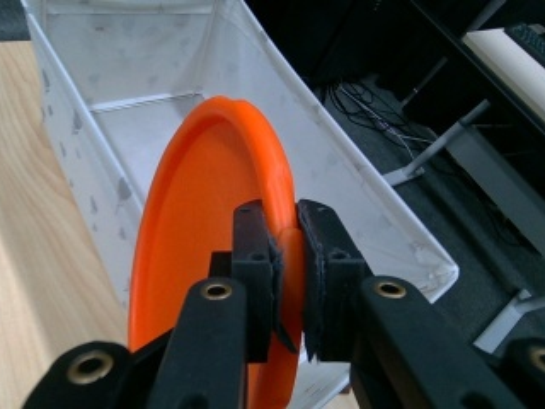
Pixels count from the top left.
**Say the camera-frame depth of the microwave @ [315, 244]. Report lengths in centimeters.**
Not in this picture.

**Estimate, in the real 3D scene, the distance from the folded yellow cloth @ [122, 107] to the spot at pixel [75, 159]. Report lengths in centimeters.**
Not in this picture.

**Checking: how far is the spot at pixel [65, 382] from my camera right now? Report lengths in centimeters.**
5.2 centimetres.

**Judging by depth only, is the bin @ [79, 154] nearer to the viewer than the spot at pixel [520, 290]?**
Yes.

